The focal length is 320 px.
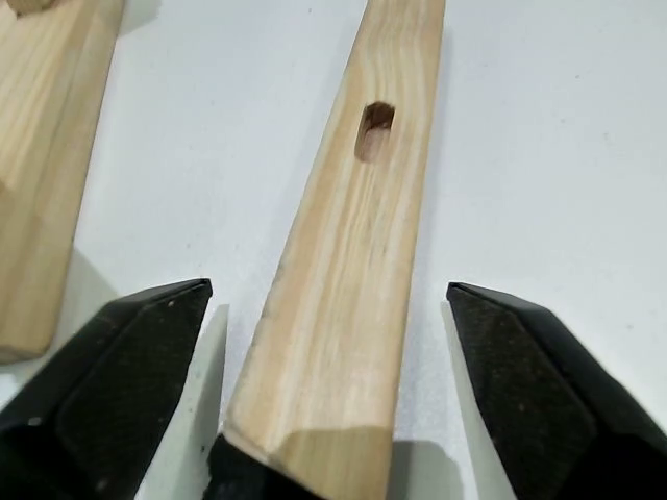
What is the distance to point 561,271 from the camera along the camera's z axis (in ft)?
0.334

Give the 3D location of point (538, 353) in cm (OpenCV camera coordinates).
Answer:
(4.0, 1.7, 6.2)

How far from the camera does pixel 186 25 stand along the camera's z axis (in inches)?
7.13

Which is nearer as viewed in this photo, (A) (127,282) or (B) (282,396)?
(B) (282,396)

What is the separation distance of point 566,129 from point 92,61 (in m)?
0.224

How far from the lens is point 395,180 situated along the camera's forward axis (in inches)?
4.00

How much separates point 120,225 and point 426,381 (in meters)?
0.130

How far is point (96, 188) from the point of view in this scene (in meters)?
0.137

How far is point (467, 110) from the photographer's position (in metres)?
0.136

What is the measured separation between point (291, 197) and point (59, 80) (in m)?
0.122

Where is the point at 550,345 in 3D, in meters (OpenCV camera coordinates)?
(0.042, 0.015, 0.061)

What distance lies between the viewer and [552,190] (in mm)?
116

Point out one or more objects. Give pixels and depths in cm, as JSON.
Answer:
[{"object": "loose leg", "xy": [354, 228], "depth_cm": 9.2}]

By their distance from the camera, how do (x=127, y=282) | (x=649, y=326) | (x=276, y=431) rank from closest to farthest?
(x=276, y=431) < (x=649, y=326) < (x=127, y=282)

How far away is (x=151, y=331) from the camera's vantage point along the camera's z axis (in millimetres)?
72

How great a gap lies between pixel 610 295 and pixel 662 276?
0.068 feet

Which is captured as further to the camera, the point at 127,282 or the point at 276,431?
the point at 127,282

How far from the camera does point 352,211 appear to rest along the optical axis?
0.094 m
